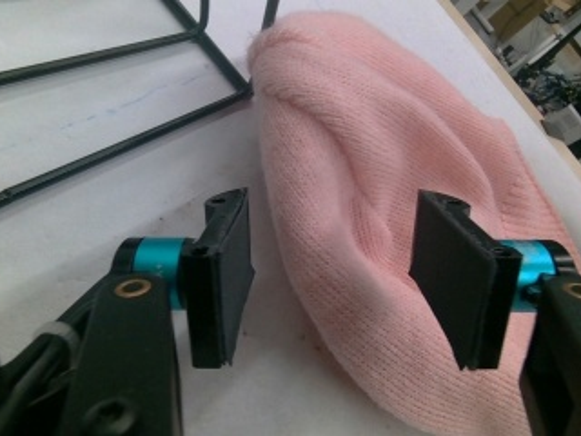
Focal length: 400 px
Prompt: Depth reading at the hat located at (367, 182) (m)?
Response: 0.126

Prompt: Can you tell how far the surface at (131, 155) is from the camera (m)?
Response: 0.123

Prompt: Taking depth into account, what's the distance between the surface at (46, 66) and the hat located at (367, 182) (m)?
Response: 0.104

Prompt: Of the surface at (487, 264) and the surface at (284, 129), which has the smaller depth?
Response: surface at (487, 264)

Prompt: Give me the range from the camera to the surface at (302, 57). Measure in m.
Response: 0.112

